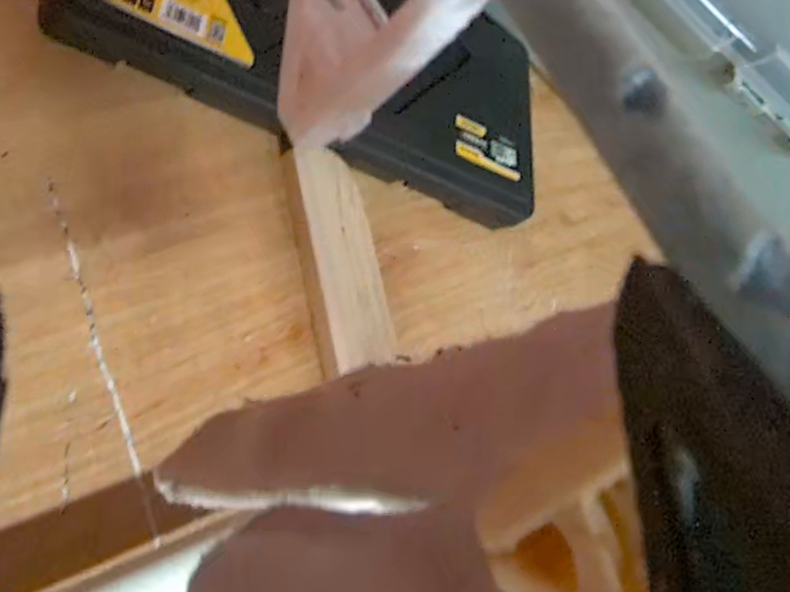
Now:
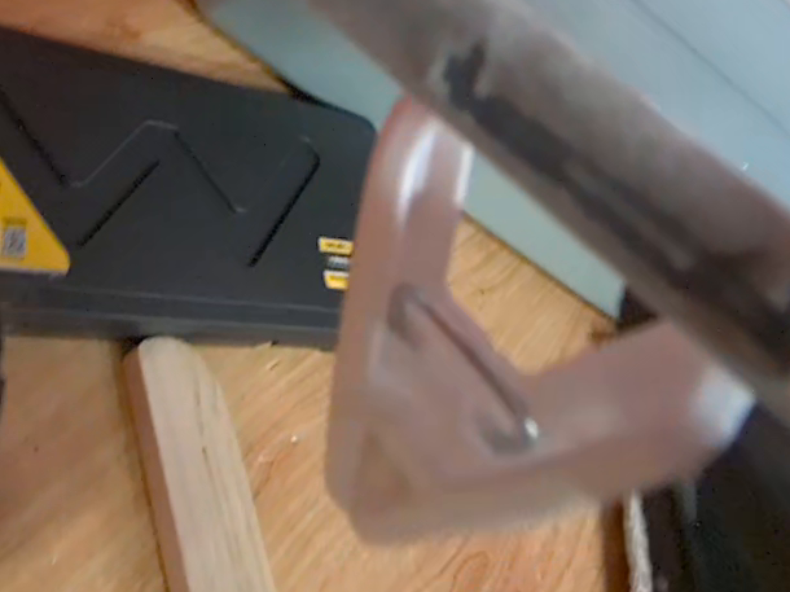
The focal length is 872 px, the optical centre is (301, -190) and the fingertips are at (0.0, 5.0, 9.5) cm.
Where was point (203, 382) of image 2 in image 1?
[344, 181]
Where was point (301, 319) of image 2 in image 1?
[429, 168]
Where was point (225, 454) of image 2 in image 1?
[360, 235]
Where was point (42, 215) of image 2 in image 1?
[238, 21]
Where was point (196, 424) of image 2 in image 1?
[337, 207]
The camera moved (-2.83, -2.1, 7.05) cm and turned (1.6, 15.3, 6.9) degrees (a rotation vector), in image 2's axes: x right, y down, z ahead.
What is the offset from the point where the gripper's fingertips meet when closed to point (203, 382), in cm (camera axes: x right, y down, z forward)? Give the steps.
In image 1: (344, 181)
Lens distortion: small
Without the rotation = (344, 181) rotated by (-1.6, -15.3, -6.9) degrees = (156, 223)
Disparity in y = 223 - 382 = -159 px
Pixels from centre = 223 - (-190) = 413 px
Depth = (focal length * move down - pixels from centre * move ahead) / disparity = (872 * (-2.1) - 413 * 7.05) / (-159) = (-1831.2 - 2911.65) / (-159) = -4742.85 / (-159) = 29.8 cm
Right of the camera ~ -3.4 cm
Down from the camera ~ 18.3 cm
Offset = (right, down, depth) - fingertips = (-3.4, 18.3, 29.8) - (0.0, 5.0, 9.5) = (-3.4, 13.3, 20.3) cm
Is that point where the fingertips would close? no
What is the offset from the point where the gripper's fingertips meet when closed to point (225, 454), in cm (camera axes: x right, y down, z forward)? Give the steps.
In image 1: (360, 235)
Lens distortion: small
Without the rotation = (360, 235) rotated by (-1.6, -15.3, -6.9) degrees = (179, 274)
Disparity in y = 274 - 454 = -180 px
Pixels from centre = 274 - (-190) = 464 px
Depth = (focal length * move down - pixels from centre * move ahead) / disparity = (872 * (-2.1) - 464 * 7.05) / (-180) = (-1831.2 - 3271.2) / (-180) = -5102.4 / (-180) = 28.3 cm
Right of the camera ~ -2.5 cm
Down from the camera ~ 19.6 cm
Offset = (right, down, depth) - fingertips = (-2.5, 19.6, 28.3) - (0.0, 5.0, 9.5) = (-2.5, 14.6, 18.8) cm
Is that point where the fingertips would close? no
